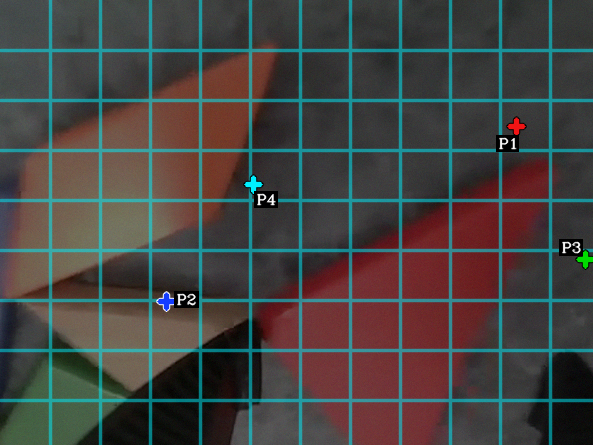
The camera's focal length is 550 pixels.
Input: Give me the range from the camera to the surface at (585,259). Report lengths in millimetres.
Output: 119 millimetres
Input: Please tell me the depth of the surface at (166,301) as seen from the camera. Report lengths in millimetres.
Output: 124 millimetres
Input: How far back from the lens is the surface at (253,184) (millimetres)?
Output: 113 millimetres
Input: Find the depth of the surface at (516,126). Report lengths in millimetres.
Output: 106 millimetres
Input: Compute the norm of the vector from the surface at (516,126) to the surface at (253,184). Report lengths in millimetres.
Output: 52 millimetres
